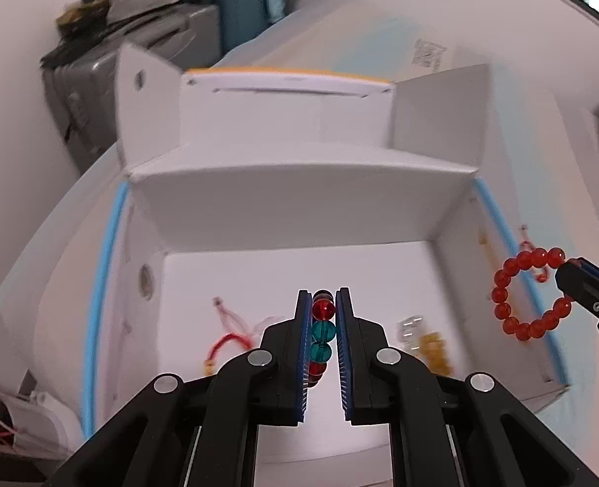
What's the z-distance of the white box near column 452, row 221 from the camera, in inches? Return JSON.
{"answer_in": 12.5}
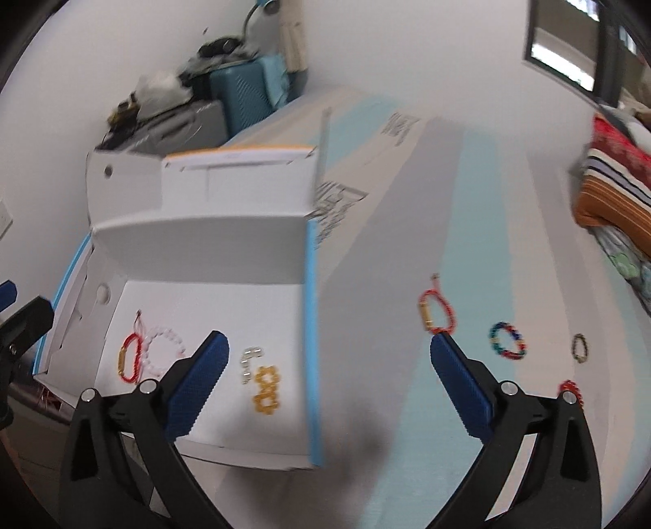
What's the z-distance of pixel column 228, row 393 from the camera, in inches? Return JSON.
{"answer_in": 9.5}
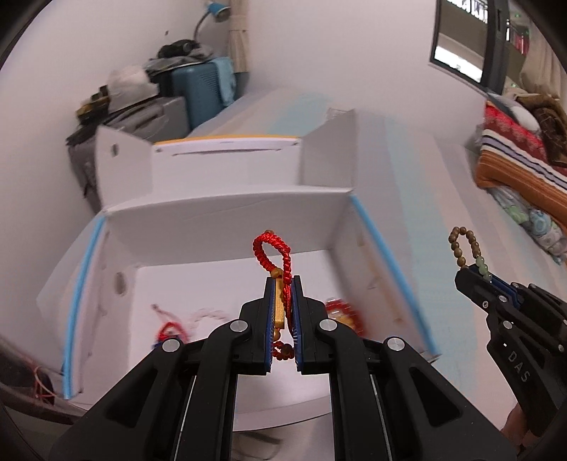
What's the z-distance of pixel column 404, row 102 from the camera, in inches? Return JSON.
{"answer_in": 34.6}
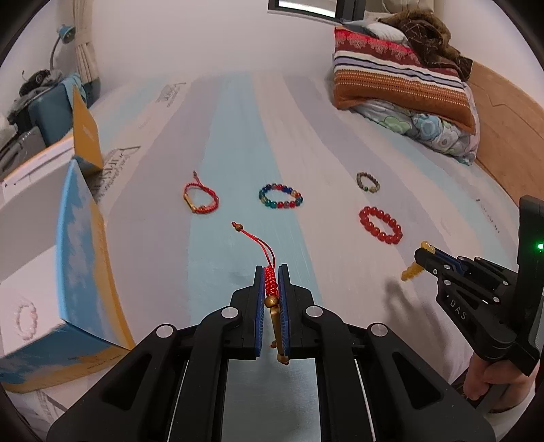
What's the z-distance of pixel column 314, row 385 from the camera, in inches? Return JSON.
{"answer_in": 6.3}
